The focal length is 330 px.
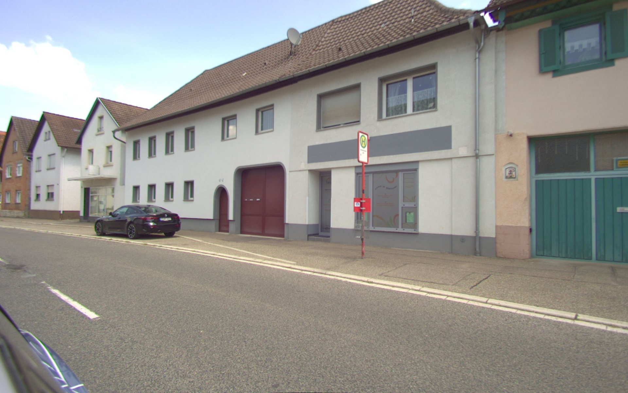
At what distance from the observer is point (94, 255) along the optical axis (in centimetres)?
939

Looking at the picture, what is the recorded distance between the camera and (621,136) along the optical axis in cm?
722

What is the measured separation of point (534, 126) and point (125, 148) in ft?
75.2

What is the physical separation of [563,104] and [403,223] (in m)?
4.78

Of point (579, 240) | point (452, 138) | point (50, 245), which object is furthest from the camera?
point (50, 245)

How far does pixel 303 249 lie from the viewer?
10.1m

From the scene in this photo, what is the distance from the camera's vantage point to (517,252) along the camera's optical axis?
26.0ft

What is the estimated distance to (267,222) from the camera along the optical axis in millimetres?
13918

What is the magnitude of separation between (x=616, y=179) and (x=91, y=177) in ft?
85.3

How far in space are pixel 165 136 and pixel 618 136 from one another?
18.8 meters

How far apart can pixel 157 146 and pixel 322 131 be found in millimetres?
11843

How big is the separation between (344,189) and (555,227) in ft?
19.2

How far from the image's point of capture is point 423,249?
30.7ft

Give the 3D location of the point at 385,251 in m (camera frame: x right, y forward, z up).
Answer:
(2.19, 9.33, -1.56)

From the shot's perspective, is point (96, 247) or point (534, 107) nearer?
point (534, 107)

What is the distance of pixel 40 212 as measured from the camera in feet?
100

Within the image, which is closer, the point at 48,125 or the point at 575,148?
the point at 575,148

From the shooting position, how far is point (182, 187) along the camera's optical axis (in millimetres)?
17384

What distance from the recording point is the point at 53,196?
28507mm

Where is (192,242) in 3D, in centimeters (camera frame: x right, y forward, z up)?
(-432, 1212, -171)

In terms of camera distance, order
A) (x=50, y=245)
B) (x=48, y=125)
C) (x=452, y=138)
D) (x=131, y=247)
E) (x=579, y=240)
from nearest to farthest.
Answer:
1. (x=579, y=240)
2. (x=452, y=138)
3. (x=131, y=247)
4. (x=50, y=245)
5. (x=48, y=125)

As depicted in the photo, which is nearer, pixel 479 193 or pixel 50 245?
pixel 479 193

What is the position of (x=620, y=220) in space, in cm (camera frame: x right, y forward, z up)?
(681, 712, -54)
